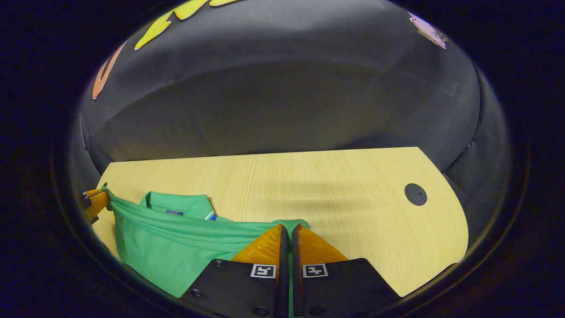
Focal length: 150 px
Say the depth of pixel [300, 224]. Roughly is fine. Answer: Roughly 13 cm from the viewpoint.
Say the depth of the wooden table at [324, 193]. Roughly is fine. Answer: Roughly 20 cm from the viewpoint.
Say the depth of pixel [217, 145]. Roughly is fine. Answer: Roughly 27 cm from the viewpoint.
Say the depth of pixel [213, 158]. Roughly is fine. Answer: Roughly 28 cm from the viewpoint.
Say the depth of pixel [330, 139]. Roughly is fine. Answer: Roughly 27 cm from the viewpoint.
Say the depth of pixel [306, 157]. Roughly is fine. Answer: Roughly 27 cm from the viewpoint.
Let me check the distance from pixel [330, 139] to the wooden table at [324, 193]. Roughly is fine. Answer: Straight line: 12 cm.
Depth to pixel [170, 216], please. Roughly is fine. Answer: 15 cm from the camera.
